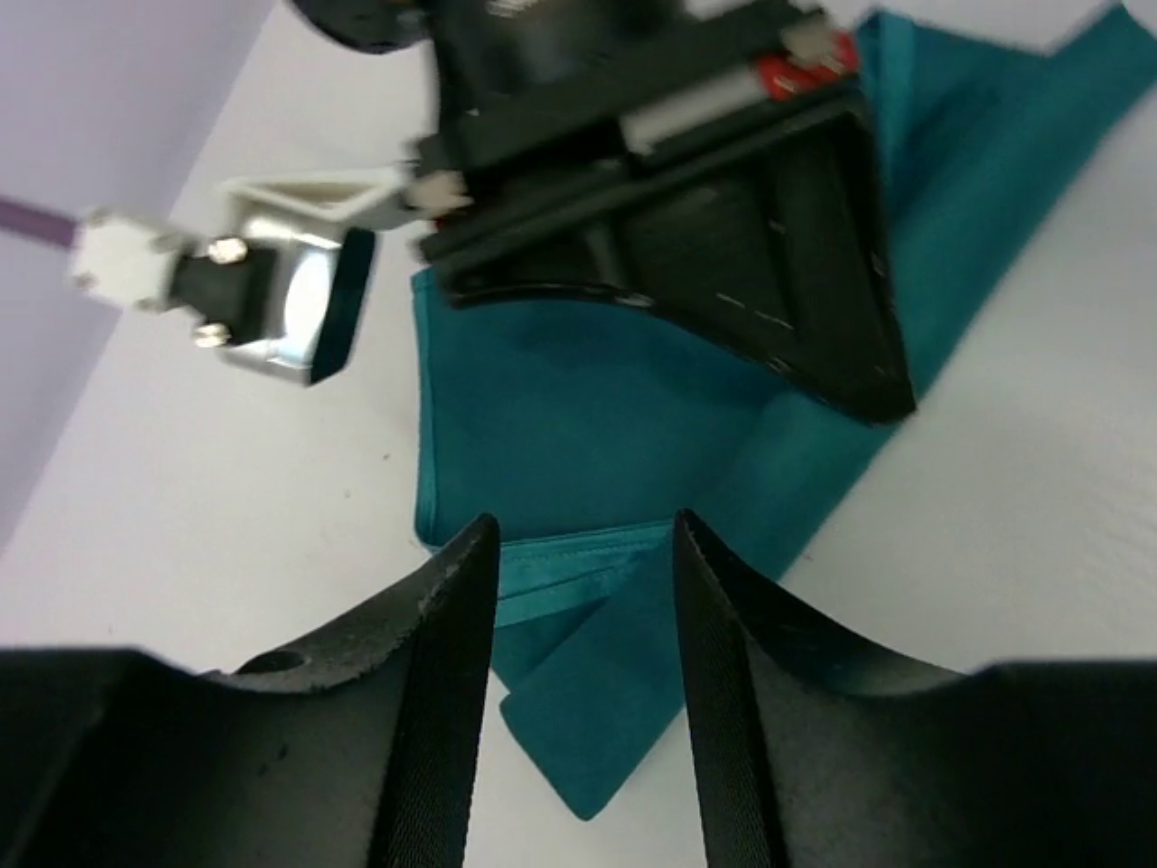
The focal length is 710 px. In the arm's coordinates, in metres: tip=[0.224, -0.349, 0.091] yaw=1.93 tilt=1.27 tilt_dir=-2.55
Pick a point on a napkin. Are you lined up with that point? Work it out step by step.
Napkin: pixel (597, 707)
Going straight down, the gripper lands at: (744, 566)
Error right in the image ≈ -0.044 m
Error up in the image ≈ -0.040 m
Image right, in the arm's axes = (cos(yaw), sin(yaw)) = (cos(1.93), sin(1.93)) = (-0.352, 0.936)
Image up, in the arm's axes = (-sin(yaw), cos(yaw)) = (-0.936, -0.352)
Move = error right · image right + error up · image up = -0.044 · (-0.352, 0.936) + (-0.040) · (-0.936, -0.352) = (0.053, -0.027) m
New position = tip + move = (0.224, -0.349) + (0.053, -0.027) = (0.277, -0.376) m
Distance to move = √(0.053² + (-0.027)²) = 0.059 m
Lined up (within 0.02 m)? 0.059 ≥ 0.02, so no
